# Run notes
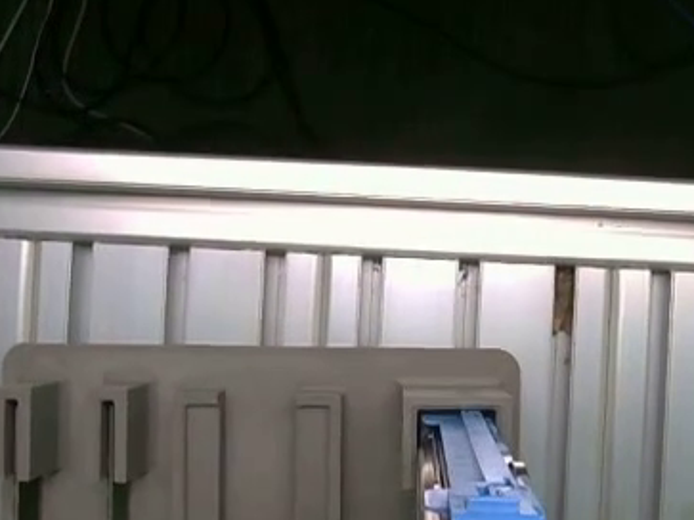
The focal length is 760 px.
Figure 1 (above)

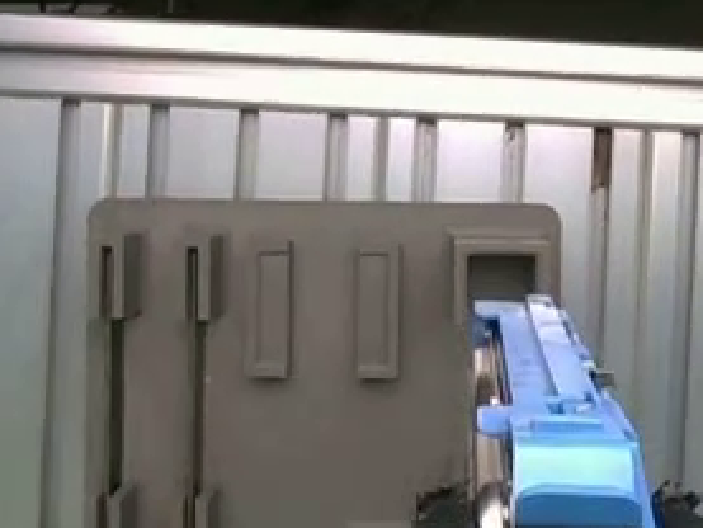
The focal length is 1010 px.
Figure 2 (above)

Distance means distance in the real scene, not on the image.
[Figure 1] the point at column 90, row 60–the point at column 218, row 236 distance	99 centimetres
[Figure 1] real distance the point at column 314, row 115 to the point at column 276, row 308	87 centimetres
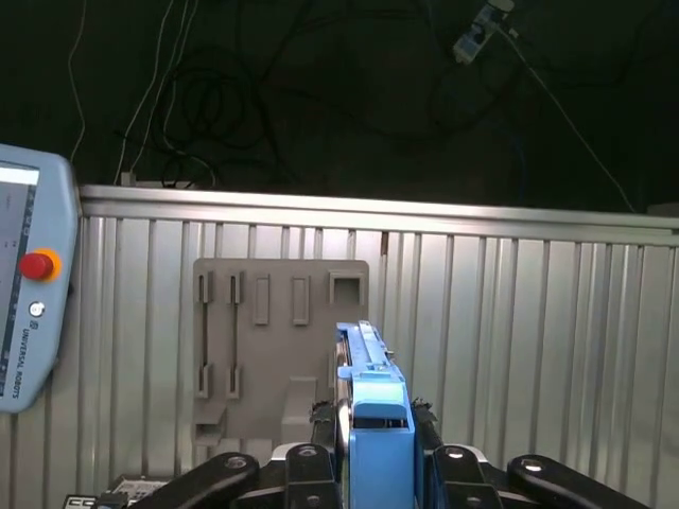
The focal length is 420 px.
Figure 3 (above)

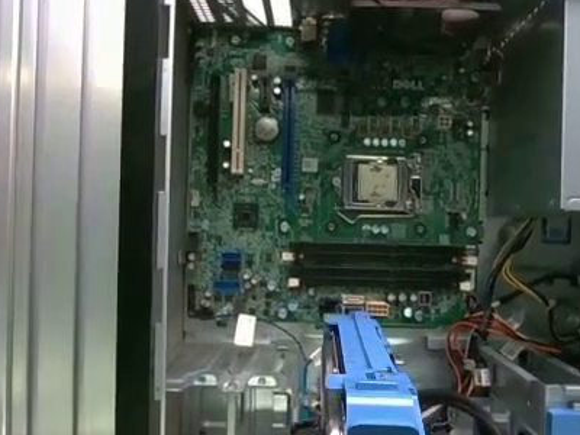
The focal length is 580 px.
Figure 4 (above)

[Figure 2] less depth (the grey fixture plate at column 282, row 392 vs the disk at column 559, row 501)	The disk
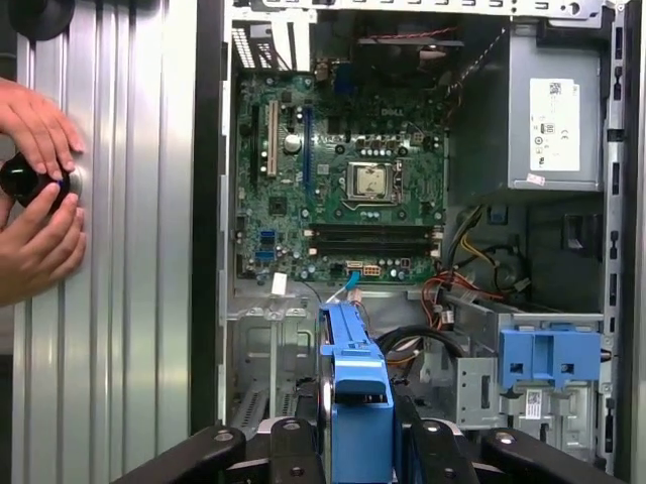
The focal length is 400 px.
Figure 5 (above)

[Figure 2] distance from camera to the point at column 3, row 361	48 centimetres
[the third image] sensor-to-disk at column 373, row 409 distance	14 centimetres
